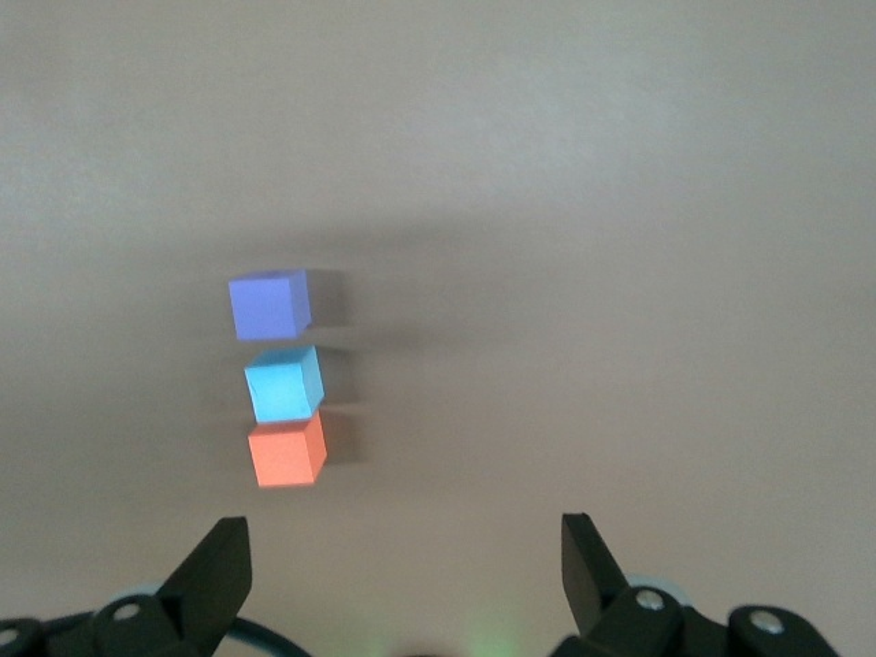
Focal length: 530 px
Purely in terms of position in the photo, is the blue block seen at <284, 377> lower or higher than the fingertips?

In the photo, the blue block seen at <284, 377> appears higher than the fingertips.

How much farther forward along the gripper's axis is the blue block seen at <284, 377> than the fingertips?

37.4 cm from the fingertips.

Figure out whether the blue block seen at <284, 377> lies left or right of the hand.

My answer: left.

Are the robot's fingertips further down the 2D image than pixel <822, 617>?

No.

